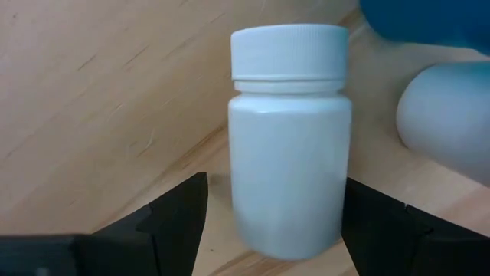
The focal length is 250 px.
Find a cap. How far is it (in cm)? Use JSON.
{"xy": [296, 52], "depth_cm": 6.6}
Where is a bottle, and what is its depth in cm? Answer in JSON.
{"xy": [289, 110], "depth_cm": 6.8}
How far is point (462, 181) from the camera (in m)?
0.118
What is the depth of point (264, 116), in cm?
7.0
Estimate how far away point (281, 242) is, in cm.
7.9
